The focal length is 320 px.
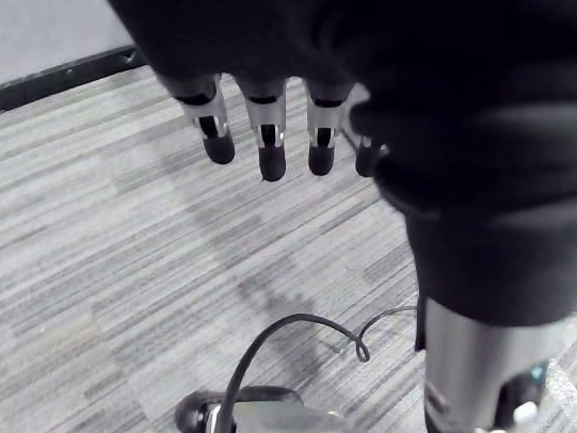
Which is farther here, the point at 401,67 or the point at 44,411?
the point at 44,411

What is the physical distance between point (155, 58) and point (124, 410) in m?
0.532

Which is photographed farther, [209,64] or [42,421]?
[42,421]

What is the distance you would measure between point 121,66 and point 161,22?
0.667 metres

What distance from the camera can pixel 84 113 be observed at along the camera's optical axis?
596 millimetres

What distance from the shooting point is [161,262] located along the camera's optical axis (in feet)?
1.773

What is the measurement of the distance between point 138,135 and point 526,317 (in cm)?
63.7

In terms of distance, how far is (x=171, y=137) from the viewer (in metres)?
0.614

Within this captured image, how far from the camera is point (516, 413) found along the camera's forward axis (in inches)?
4.99

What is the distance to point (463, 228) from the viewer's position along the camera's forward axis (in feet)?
0.298

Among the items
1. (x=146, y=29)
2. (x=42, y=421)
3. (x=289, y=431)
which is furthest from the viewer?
(x=42, y=421)

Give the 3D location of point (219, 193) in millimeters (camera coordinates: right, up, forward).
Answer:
(-126, 42, 595)

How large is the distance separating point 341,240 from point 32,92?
593mm

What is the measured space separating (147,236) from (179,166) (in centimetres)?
13.6

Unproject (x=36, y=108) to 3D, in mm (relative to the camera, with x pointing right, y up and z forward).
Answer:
(-432, 187, 582)

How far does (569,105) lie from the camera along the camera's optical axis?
0.067 m

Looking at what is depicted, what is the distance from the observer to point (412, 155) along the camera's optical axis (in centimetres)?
8.8

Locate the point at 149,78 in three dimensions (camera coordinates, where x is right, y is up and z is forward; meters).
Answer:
(-0.269, 0.269, 0.644)

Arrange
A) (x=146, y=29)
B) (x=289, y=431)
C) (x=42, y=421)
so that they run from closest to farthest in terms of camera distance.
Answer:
(x=146, y=29)
(x=289, y=431)
(x=42, y=421)

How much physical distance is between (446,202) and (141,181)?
57.6cm

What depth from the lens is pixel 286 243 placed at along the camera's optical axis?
585mm

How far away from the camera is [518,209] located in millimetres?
82

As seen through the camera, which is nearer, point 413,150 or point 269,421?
point 413,150
